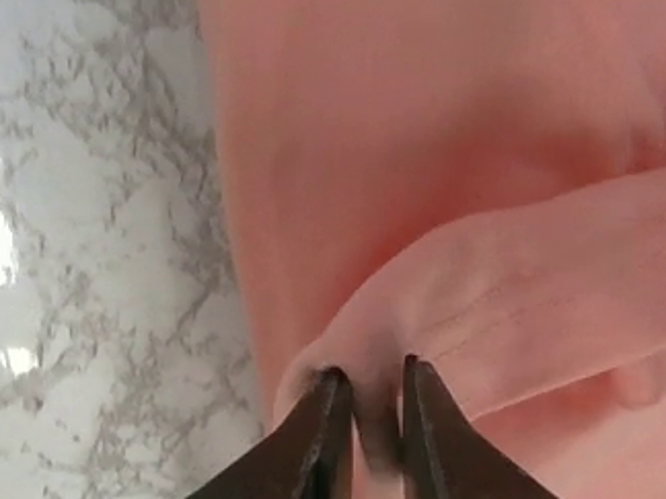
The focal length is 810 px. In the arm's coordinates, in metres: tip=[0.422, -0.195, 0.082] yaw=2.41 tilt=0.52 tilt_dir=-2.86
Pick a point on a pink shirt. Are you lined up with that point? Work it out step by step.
Pink shirt: at (574, 52)
Spot straight below the gripper: (367, 363)
Error right in the image ≈ 0.064 m
Error up in the image ≈ 0.047 m
Image right, in the arm's axes = (cos(yaw), sin(yaw)) = (cos(2.41), sin(2.41)) = (-0.744, 0.668)
Image up, in the arm's axes = (-sin(yaw), cos(yaw)) = (-0.668, -0.744)
Move = error right × image right + error up × image up = 0.064 × (-0.744, 0.668) + 0.047 × (-0.668, -0.744) = (-0.079, 0.008) m
New position = tip + move = (0.422, -0.195) + (-0.079, 0.008) = (0.343, -0.187) m
Length of the move = √((-0.079)² + 0.008²) = 0.079 m
Lined up (within 0.02 m)? 0.079 ≥ 0.02, so no
